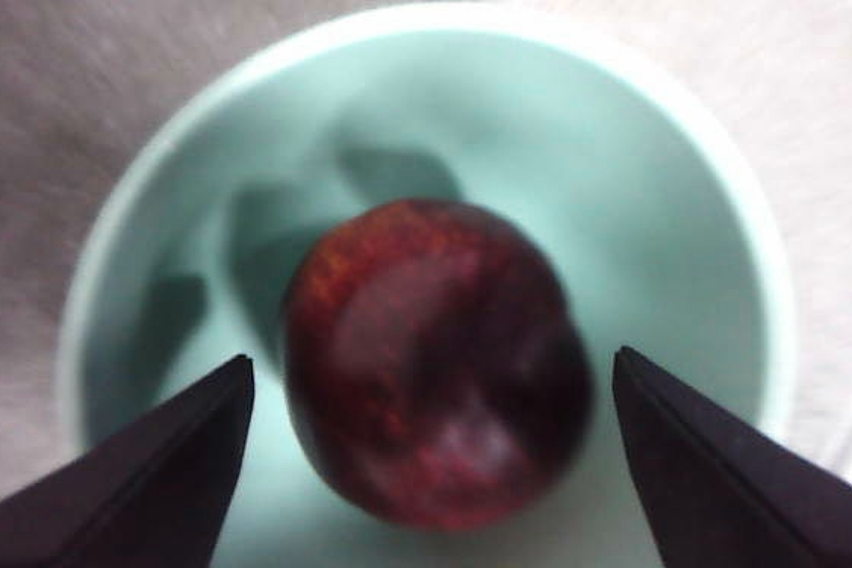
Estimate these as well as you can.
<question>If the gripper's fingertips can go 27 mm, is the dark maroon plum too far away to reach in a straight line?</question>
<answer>no</answer>
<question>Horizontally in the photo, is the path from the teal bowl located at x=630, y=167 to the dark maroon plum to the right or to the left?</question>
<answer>left</answer>
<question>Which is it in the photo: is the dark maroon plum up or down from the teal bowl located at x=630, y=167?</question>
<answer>down</answer>
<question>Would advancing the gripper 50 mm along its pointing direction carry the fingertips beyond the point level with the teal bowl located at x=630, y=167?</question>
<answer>yes</answer>
